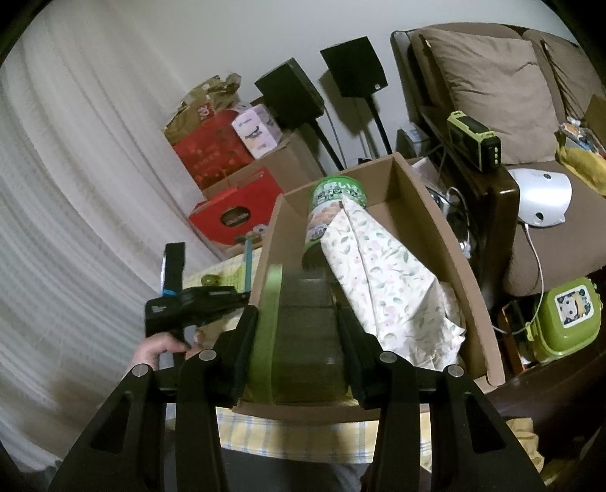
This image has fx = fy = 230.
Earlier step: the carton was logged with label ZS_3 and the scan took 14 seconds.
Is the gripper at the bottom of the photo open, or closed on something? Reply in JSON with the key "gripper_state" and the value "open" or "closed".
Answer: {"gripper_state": "closed"}
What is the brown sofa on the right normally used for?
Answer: Sitting on
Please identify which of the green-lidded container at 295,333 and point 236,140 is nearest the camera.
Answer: the green-lidded container at 295,333
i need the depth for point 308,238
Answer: ~29.8 cm
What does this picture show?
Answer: A gripper holds a clear container with a green part over a cardboard box containing a can and a floral cloth, in a living room with a sofa, a white curtain and two black speakers on stands.
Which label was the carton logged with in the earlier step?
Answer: ZS_3
